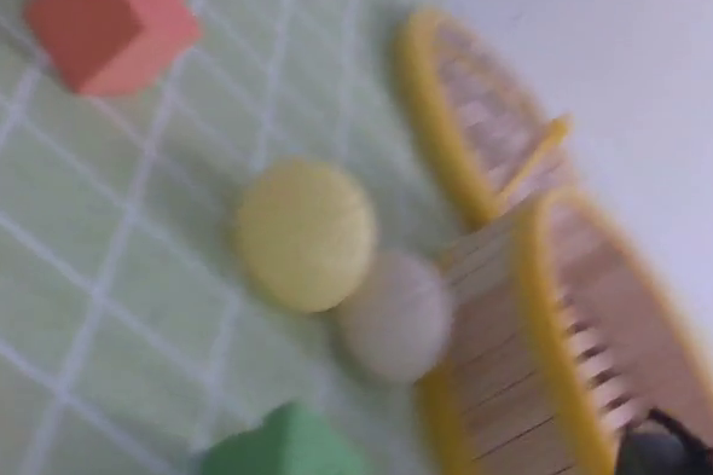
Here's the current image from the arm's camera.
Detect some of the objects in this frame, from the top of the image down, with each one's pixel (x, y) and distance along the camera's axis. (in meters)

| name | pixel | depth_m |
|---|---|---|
| wooden basket | [488, 143] | 0.631 |
| yellow ball | [306, 232] | 0.373 |
| white ball | [396, 324] | 0.400 |

